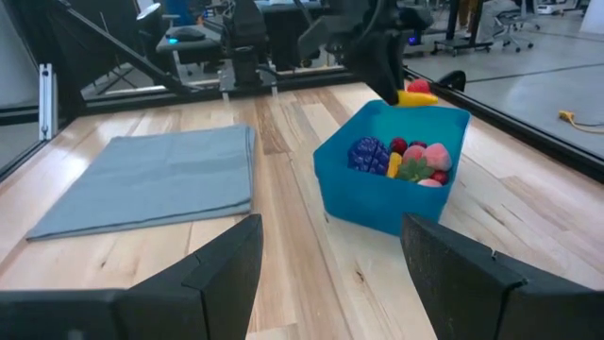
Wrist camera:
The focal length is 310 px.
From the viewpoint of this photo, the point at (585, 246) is 26.6 centimeters away.
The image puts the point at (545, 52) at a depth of 415.1 centimeters.
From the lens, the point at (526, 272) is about 6.3 centimeters away.
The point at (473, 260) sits 6.9 centimeters from the camera.
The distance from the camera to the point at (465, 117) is 36.2 centimeters.
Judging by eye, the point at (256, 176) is 39.6 centimeters from the camera.
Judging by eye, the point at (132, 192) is 37.3 centimeters from the camera.
